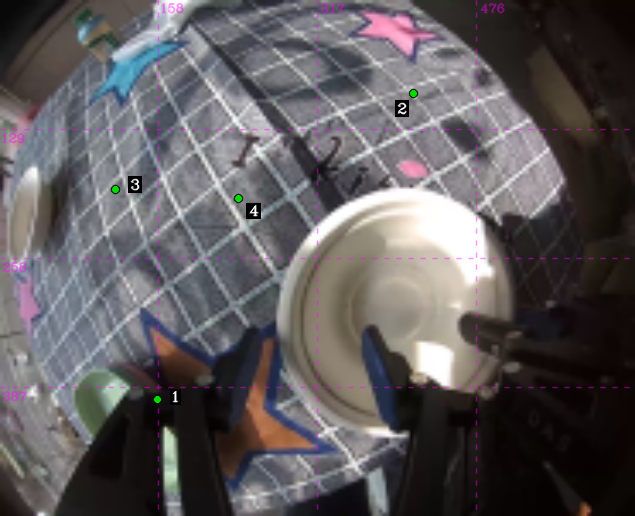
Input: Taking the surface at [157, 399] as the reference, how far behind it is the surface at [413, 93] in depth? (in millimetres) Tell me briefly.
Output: Close to 110 mm.
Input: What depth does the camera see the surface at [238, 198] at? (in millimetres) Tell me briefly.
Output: Approximately 182 mm.
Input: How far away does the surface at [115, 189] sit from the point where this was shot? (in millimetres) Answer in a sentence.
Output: It's about 182 mm away.
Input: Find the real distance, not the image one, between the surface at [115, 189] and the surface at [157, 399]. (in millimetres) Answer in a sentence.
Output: My estimate is 225 mm.
